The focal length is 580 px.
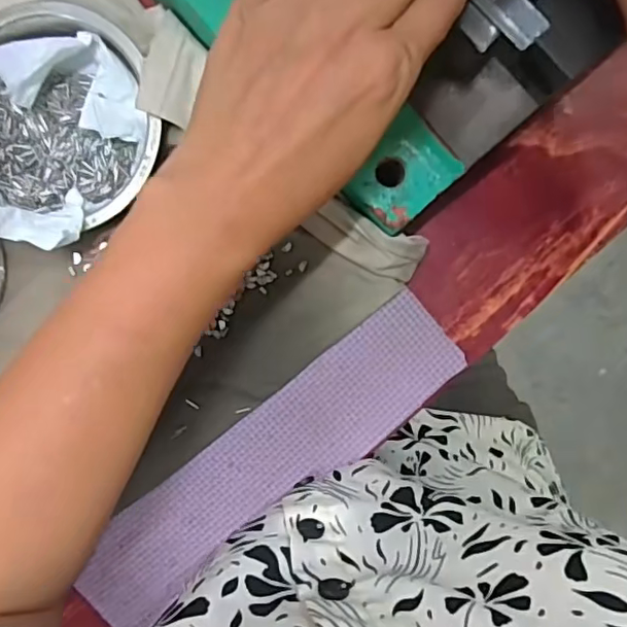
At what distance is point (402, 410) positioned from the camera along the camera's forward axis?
35.0 cm

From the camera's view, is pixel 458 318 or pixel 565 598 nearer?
pixel 565 598

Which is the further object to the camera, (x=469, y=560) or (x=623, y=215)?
(x=623, y=215)

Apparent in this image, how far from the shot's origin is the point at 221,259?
0.220 m

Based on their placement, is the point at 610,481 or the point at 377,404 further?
the point at 610,481

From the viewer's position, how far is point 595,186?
0.366 meters

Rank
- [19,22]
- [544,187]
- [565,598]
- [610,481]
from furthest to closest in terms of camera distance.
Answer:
[610,481], [544,187], [19,22], [565,598]

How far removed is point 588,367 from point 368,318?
35.33 inches

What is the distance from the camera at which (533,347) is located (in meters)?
1.104

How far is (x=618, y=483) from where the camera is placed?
1078 mm

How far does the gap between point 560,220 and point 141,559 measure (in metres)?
0.328

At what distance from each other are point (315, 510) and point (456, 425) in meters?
0.202

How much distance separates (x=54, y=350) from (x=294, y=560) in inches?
5.21

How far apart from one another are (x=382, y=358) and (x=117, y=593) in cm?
21.5

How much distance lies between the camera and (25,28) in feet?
1.039

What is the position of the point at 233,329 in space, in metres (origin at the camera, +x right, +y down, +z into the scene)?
(-0.048, 0.010, 0.337)

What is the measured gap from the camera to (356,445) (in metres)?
0.348

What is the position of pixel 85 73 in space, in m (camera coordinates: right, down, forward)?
(-0.134, -0.141, 0.337)

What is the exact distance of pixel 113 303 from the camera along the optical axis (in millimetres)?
212

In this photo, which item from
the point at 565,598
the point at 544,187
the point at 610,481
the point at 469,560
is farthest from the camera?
the point at 610,481

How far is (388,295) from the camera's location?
0.343 metres

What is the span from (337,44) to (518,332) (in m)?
0.979

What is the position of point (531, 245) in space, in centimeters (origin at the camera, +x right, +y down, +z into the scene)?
(13.2, -4.0, 36.2)
